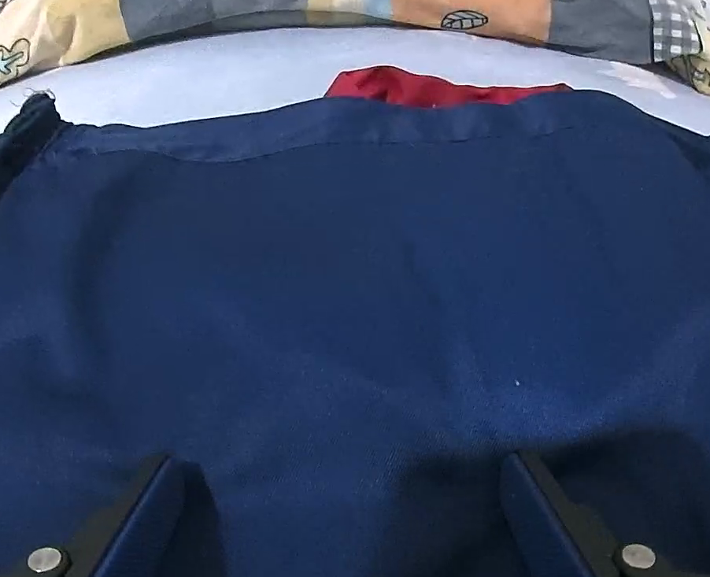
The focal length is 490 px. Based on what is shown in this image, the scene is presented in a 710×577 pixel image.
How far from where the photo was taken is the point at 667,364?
0.386 ft

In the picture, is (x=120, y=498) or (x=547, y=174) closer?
(x=120, y=498)

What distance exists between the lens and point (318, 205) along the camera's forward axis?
16.8cm

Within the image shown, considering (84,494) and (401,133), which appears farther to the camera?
(401,133)

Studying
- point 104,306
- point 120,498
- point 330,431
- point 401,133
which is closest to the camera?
point 120,498

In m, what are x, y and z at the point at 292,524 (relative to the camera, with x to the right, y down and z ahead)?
(-0.014, 0.051, 0.097)

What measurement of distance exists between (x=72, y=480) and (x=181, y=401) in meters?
0.037

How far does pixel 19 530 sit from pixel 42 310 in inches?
2.96

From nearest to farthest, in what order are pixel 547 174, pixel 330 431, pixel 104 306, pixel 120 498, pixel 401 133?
pixel 120 498
pixel 330 431
pixel 104 306
pixel 547 174
pixel 401 133

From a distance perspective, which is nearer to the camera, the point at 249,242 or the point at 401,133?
the point at 249,242

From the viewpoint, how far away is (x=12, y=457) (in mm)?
103

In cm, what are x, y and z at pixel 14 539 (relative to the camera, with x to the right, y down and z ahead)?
(-8.5, 6.1, 8.7)

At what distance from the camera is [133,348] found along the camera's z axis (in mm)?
129

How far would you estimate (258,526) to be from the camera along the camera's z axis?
0.097m

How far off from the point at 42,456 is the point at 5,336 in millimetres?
52

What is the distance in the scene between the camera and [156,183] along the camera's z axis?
0.607ft

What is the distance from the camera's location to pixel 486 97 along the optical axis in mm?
259

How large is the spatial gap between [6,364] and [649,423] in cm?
19.1

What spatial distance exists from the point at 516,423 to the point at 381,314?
0.047m

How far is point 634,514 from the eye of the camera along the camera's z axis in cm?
9.5

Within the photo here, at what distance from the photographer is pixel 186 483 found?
0.103 meters

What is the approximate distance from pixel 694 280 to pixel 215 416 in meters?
0.155

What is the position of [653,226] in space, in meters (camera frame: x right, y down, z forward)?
(0.105, -0.024, 0.146)
